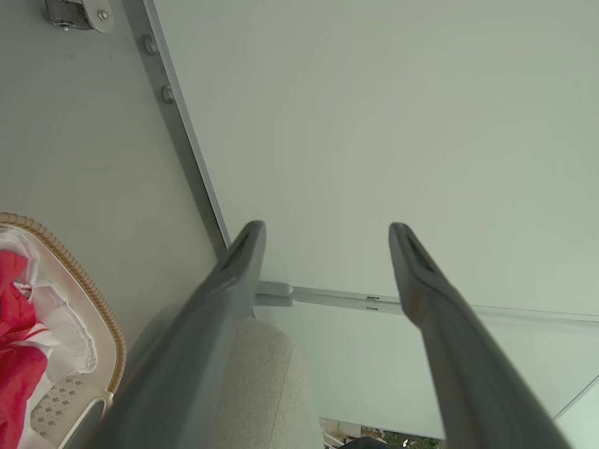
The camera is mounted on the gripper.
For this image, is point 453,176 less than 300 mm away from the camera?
no

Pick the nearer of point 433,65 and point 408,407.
point 433,65

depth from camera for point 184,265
around 816 mm

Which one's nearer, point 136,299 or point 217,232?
point 136,299

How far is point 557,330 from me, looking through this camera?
around 758 mm

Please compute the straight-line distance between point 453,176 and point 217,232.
around 690 mm

